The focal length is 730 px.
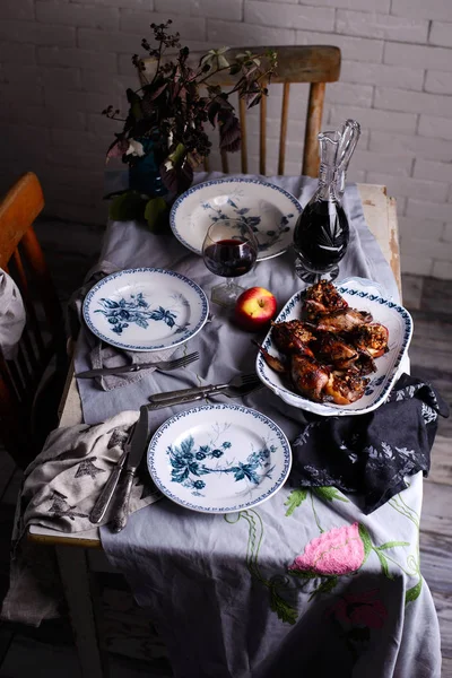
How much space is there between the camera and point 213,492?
0.97 meters

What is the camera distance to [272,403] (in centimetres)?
112

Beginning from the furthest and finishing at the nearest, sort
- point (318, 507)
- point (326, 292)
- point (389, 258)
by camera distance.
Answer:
1. point (389, 258)
2. point (326, 292)
3. point (318, 507)

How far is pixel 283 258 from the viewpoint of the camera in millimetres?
1409

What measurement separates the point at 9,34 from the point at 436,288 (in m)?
1.57

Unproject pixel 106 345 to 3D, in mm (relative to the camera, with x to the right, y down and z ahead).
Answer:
(-197, 10, 1214)

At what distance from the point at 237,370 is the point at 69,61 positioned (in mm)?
1480

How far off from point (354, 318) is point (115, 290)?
43 centimetres

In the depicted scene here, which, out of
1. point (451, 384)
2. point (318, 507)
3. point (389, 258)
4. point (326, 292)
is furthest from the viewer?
point (451, 384)

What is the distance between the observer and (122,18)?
212 cm

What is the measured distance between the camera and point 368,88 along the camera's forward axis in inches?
83.5

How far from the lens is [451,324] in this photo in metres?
2.31

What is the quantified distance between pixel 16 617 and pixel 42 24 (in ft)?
5.82

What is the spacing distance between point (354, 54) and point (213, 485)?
1.52 metres

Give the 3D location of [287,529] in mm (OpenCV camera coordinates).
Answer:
(79, 246, 945)

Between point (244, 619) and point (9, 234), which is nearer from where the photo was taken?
point (244, 619)

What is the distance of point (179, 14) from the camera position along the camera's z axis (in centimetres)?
209

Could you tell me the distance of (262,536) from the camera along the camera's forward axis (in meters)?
0.94

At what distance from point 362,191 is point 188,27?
84 centimetres

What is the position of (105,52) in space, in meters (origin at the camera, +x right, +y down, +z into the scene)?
(-0.36, -0.86, 2.20)

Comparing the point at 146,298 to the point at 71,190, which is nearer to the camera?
the point at 146,298

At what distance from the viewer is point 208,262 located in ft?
4.03
